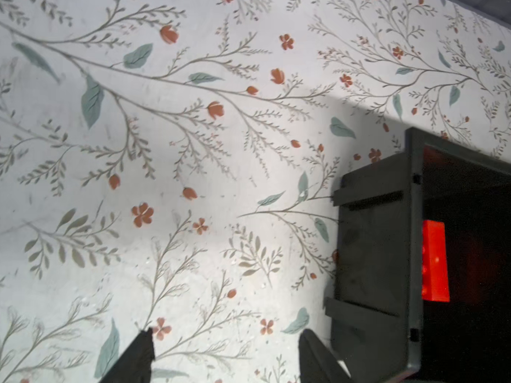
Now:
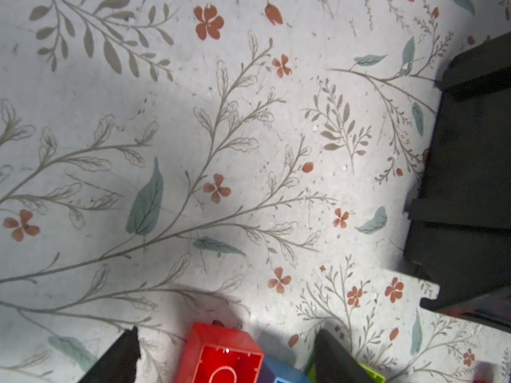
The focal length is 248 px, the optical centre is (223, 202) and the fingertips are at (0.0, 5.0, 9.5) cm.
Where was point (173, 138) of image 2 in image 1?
[124, 300]
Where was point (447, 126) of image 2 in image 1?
[348, 229]
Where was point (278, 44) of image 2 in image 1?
[195, 212]
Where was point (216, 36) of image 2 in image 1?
[149, 221]
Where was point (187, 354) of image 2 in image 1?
out of view
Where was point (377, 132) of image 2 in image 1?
[287, 250]
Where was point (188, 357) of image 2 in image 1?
out of view
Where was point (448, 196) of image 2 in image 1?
[355, 292]
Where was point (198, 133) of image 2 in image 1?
[142, 292]
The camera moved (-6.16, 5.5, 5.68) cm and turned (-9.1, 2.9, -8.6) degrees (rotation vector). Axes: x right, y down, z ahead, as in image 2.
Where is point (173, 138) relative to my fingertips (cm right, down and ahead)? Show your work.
Match in image 1: (124, 300)
Lens distortion: small, but non-square pixels can throw off triangulation
Estimated depth: about 12.2 cm
Right of the camera: about -2.5 cm
Down from the camera: about -3.0 cm
Offset = (right, down, depth) - fingertips = (-2.5, -3.0, 12.2) - (0.0, 5.0, 9.5) = (-2.5, -8.0, 2.7) cm
If I closed now, would that point be between the fingertips? no
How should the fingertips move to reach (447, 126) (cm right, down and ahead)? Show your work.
Match in image 1: (348, 229)
Lens distortion: small
With the camera's turn undone = (348, 229) rotated by (9.1, -2.9, 8.6) degrees = (329, 206)
Shift in x = 329 - 447 = -118 px
Pixels from centre = 329 - 223 = 106 px
Depth = (focal length * move right - pixels from centre * move ahead) / shift = (248 * (-6.16) - 106 * 5.68) / (-118) = (-1527.68 - 602.08) / (-118) = -2129.76 / (-118) = 18.0 cm
Right of the camera: about 16.3 cm
Down from the camera: about -5.3 cm
Offset = (right, down, depth) - fingertips = (16.3, -5.3, 18.0) - (0.0, 5.0, 9.5) = (16.3, -10.3, 8.5) cm
If I closed now, would that point be between the fingertips? no
